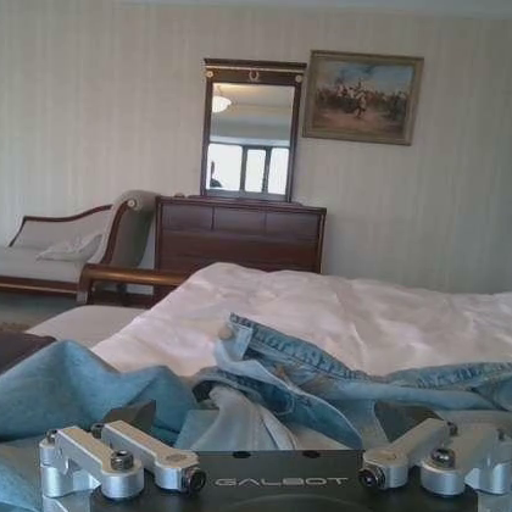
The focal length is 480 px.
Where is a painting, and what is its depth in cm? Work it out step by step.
Pixel: (362, 96)
Edges: (307, 93), (416, 101)
Span in pixels = sqrt((416 - 307)^2 + (101 - 93)^2) = 109 px
True span: about 78.4 cm
Depth = focal length * true span / span in pixels = 480 * 78.4 / 109 = 345.2 cm
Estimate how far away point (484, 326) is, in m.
1.197
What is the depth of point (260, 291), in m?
1.400
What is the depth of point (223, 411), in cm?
41.2
